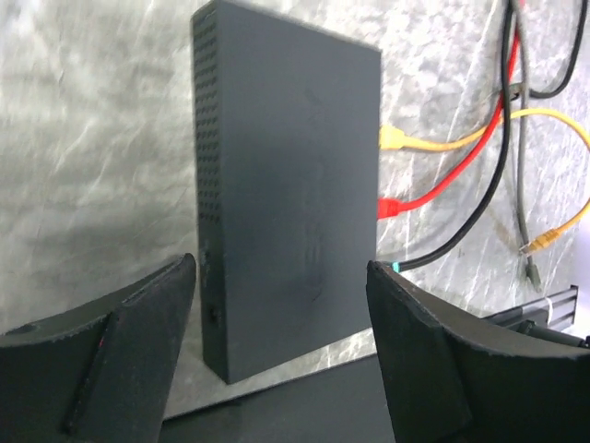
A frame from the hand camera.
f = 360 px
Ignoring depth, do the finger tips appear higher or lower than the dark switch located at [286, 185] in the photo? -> Lower
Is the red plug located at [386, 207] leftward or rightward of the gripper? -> Right
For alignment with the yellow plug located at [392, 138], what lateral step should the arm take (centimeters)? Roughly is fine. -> 7 cm right
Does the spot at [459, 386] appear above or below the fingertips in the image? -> Below
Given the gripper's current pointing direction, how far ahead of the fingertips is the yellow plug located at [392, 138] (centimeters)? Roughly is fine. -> ~10 cm
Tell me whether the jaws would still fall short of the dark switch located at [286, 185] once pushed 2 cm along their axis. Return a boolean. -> True
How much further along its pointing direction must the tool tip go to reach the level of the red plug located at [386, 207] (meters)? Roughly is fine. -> ~0.07 m
